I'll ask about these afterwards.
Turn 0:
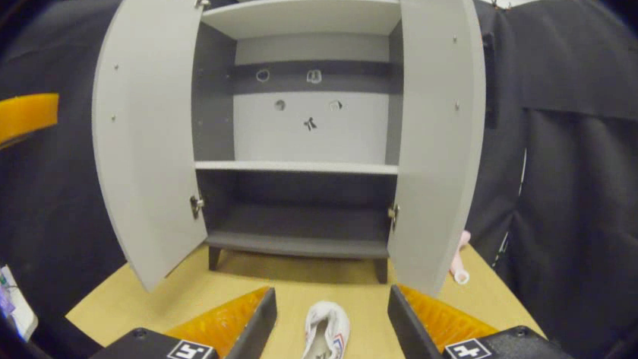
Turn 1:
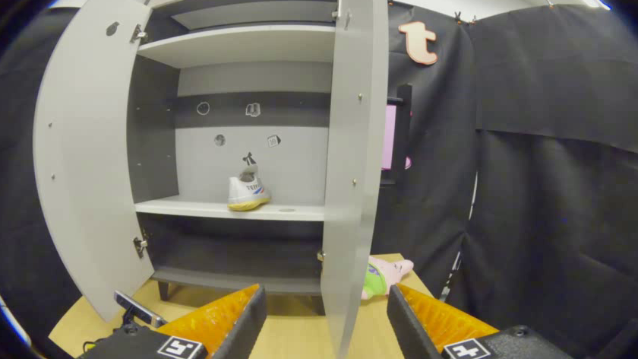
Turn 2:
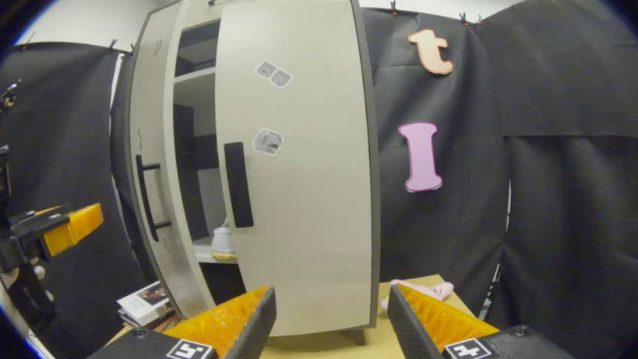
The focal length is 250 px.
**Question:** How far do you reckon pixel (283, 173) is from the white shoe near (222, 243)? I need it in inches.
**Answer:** 8.9

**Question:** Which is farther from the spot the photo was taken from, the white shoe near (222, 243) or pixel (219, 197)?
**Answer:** pixel (219, 197)

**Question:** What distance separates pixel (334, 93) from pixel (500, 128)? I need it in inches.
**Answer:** 38.1

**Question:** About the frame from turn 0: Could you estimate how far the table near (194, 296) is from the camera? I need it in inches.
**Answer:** 18.7

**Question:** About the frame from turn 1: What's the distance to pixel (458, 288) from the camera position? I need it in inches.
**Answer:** 42.8

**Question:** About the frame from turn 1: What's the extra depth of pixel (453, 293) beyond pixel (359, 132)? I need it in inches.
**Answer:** 34.6

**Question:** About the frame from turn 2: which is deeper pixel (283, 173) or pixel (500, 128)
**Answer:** pixel (500, 128)

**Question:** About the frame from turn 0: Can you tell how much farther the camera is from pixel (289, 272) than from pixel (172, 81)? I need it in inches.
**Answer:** 7.9

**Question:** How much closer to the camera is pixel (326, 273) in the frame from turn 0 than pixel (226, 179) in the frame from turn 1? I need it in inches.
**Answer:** 6.0

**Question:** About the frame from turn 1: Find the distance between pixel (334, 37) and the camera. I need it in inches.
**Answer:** 18.0

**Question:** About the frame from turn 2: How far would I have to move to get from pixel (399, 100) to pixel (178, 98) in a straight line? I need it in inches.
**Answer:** 32.7

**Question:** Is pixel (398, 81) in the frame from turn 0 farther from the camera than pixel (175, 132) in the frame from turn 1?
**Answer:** No.

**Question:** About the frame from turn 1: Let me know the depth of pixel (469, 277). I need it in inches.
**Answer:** 40.2

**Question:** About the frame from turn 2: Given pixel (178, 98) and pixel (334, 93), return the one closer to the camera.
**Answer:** pixel (334, 93)

